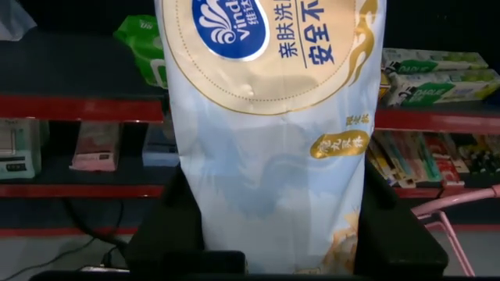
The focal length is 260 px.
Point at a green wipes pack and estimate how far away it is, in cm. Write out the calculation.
Location: (137, 33)
Opposite edges: (132, 16), (147, 83)
Size in the image = √((147 − 132)² + (83 − 16)²) = 69 px
Actual size ≈ 9.9 cm
Depth = focal length × actual size ÷ size in the image = 260 × 9.9 ÷ 69 = 37.3 cm
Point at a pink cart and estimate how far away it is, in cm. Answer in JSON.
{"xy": [431, 208], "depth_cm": 52.6}
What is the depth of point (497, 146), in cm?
96.4
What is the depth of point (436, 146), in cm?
92.6
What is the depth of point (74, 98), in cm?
41.2
